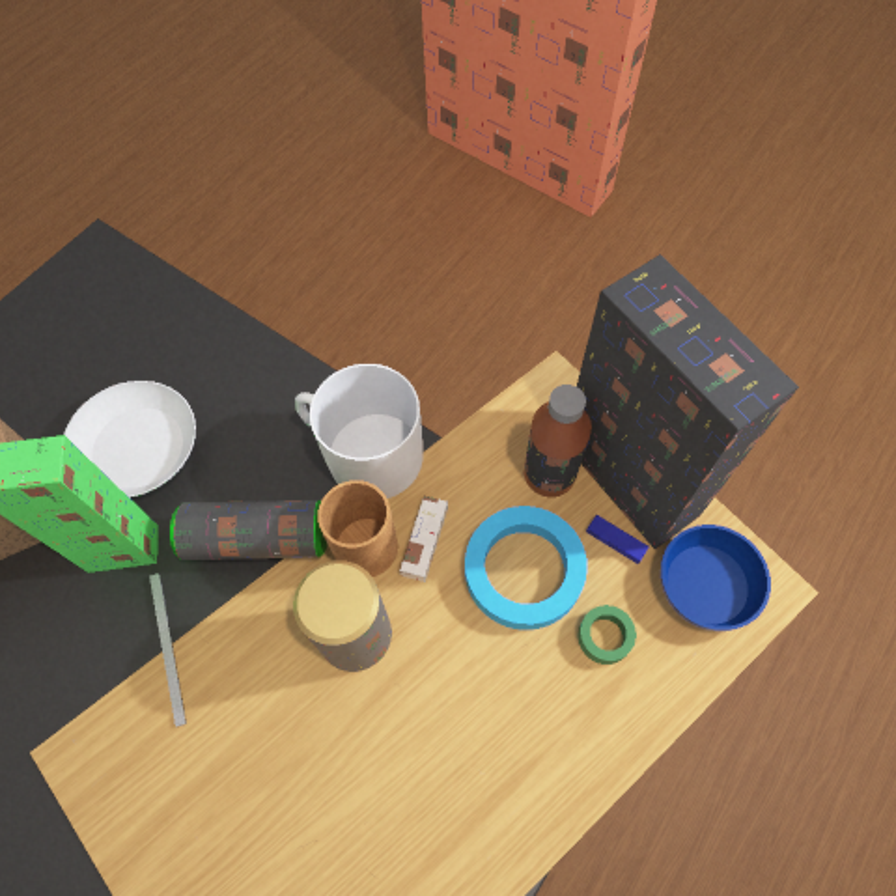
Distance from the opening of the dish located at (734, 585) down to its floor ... 2.7 cm
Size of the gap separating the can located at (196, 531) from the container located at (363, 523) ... 0.6 cm
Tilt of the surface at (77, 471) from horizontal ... 90°
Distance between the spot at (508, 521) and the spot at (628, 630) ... 14.4 cm
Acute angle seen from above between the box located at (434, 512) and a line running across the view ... 74°
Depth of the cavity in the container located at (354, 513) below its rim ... 8.7 cm
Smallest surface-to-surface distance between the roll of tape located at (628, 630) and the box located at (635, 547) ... 5.3 cm
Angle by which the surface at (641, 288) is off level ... 0°
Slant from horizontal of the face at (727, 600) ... 0°
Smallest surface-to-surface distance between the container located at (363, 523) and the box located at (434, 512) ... 1.0 cm
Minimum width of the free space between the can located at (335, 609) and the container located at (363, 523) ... 2.0 cm
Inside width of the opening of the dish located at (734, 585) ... 9.1 cm
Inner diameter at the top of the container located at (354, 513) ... 5.5 cm
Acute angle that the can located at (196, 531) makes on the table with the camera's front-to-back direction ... 88°
